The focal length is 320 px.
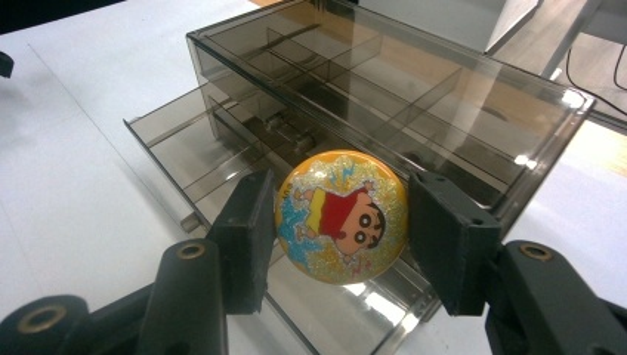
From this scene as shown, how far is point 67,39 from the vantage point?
427mm

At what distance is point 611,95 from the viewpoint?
1395 millimetres

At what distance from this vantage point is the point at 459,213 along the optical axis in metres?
0.07

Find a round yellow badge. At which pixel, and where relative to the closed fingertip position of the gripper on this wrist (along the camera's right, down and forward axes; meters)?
[340, 216], offset (-0.001, 0.004, -0.025)

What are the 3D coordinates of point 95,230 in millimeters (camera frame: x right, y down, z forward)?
(-165, 40, 243)

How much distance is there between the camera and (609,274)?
22.0 cm

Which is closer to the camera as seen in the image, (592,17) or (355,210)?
(355,210)

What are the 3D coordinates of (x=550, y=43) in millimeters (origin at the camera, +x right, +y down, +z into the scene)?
(1283, -720, 1720)

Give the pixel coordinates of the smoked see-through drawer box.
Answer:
(413,89)

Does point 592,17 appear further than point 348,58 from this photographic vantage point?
Yes

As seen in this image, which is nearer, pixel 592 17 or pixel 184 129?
pixel 184 129

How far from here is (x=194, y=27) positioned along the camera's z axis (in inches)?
17.89

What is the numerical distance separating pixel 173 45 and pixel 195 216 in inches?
12.83

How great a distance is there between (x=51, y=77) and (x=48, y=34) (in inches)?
4.47

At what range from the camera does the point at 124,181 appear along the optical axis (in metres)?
0.27

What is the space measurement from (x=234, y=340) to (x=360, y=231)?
148 millimetres

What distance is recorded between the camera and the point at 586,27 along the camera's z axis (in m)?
1.25

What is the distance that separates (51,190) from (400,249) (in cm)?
30.1

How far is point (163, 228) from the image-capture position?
9.59 inches
